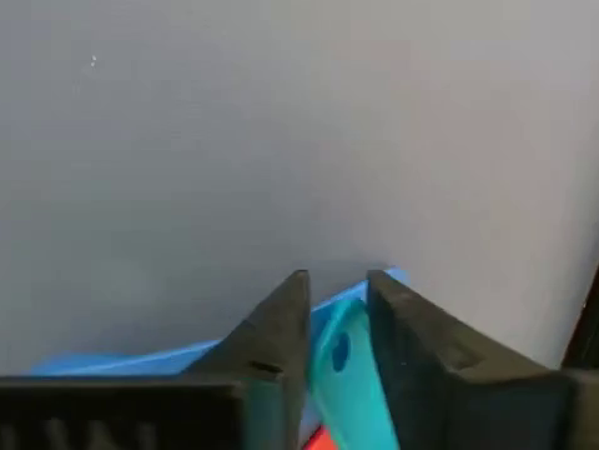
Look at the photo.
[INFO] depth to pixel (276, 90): 0.118 m
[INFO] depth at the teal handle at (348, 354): 0.119 m
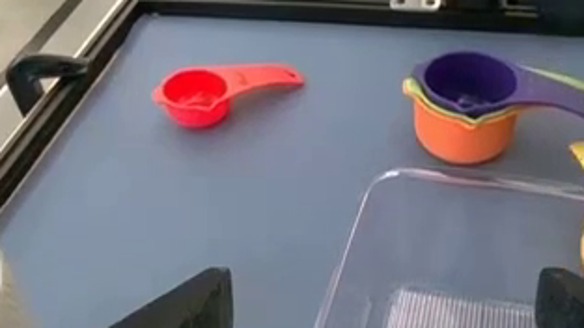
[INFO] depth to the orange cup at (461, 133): 0.441 m
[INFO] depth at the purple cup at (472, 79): 0.463 m
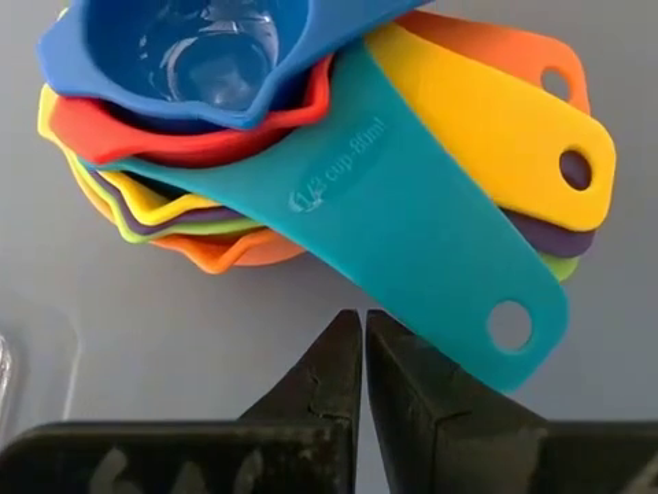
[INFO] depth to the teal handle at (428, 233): 0.088 m
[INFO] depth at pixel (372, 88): 0.089 m
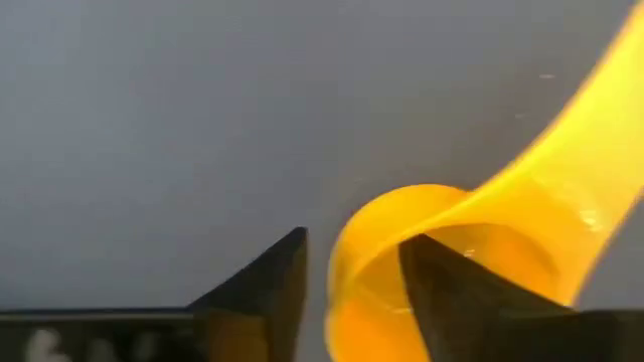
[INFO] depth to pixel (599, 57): 0.112 m
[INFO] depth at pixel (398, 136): 0.116 m
